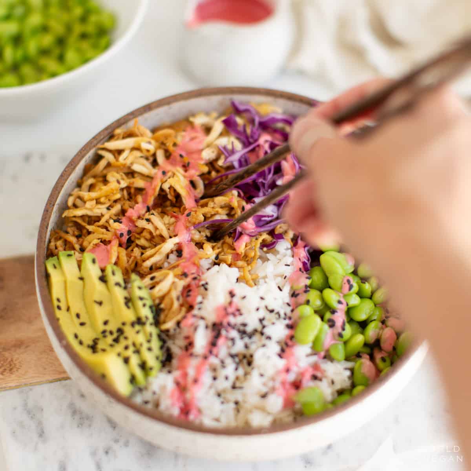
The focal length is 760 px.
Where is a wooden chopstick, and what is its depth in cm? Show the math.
Pixel: (247, 171)
Edges: (202, 198), (289, 146)
Apparent span = √((289 − 202)² + (198 − 146)²) = 101 px
Real span ≈ 4.8 cm
Depth = focal length × real span / apparent span = 760 × 4.8 / 101 = 36.1 cm
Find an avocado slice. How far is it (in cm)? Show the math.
Pixel: (69, 328)
Edges: (45, 261), (125, 395)
Apparent span = √((125 − 45)² + (395 − 261)²) = 156 px
Real span ≈ 6.8 cm
Depth = focal length × real span / apparent span = 760 × 6.8 / 156 = 33.1 cm
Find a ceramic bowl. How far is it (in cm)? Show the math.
Pixel: (174, 426)
Edges: (103, 130), (278, 457)
Apparent span = √((278 − 103)² + (457 − 130)²) = 371 px
Real span ≈ 16.0 cm
Depth = focal length × real span / apparent span = 760 × 16.0 / 371 = 32.8 cm
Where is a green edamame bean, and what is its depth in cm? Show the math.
Pixel: (307, 329)
Edges: (297, 343), (317, 315)
Apparent span = √((317 − 297)² + (343 − 315)²) = 34 px
Real span ≈ 1.5 cm
Depth = focal length × real span / apparent span = 760 × 1.5 / 34 = 33.5 cm
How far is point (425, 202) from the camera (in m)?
0.242
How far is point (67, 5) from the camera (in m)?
0.500
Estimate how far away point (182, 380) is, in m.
0.336
